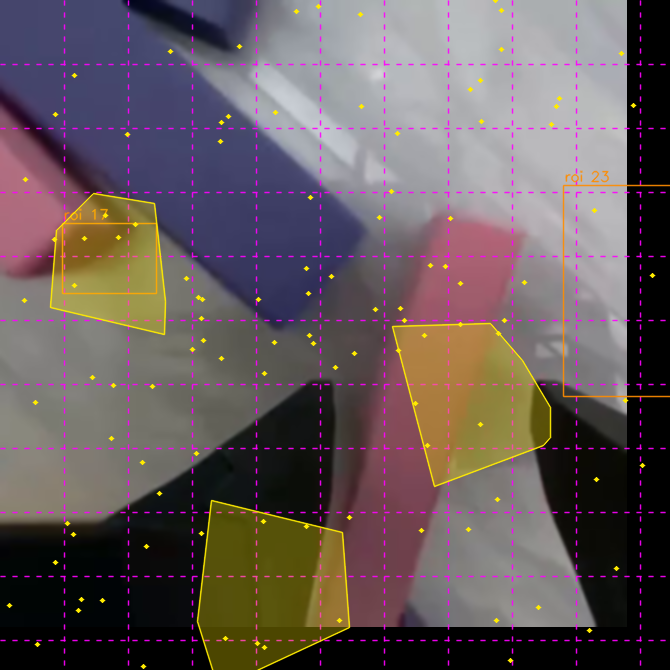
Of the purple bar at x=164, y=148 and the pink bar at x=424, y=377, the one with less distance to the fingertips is the pink bar.
